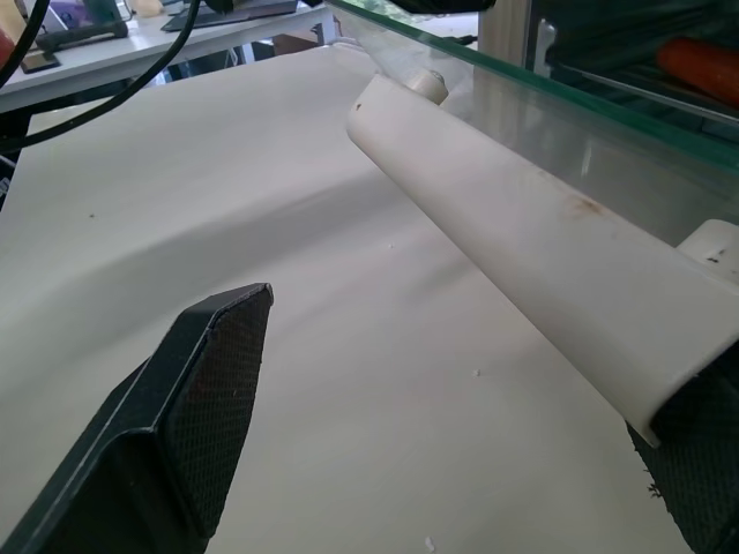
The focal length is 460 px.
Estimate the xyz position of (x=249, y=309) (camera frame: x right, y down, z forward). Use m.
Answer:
(-0.022, 0.007, 0.088)

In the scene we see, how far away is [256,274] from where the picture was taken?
0.30 metres

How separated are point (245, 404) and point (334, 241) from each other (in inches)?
9.36

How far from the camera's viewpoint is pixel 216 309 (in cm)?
7.9

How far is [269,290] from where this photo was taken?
0.337ft

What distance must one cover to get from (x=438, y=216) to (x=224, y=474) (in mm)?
69

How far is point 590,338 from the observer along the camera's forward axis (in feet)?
0.23

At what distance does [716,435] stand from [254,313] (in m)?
0.08

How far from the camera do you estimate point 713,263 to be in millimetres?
71

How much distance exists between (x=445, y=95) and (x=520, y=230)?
0.08 metres

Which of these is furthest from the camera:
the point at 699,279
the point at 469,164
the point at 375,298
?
the point at 375,298

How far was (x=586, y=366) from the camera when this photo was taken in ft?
0.24

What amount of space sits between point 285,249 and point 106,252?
0.15 m

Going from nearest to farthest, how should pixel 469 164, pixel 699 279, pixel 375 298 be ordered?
pixel 699 279 < pixel 469 164 < pixel 375 298

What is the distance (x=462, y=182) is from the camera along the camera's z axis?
0.10 m

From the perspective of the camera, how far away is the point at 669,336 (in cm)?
6.3

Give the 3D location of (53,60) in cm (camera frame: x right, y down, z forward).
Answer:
(-68.5, -47.8, 99.5)

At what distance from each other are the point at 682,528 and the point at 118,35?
1363mm

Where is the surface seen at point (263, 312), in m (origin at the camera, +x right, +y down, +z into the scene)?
(-0.021, 0.008, 0.097)

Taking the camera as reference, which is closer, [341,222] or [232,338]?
[232,338]

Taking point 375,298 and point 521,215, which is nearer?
point 521,215

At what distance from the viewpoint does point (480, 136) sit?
0.329 feet

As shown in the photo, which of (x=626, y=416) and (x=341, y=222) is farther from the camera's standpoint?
(x=341, y=222)
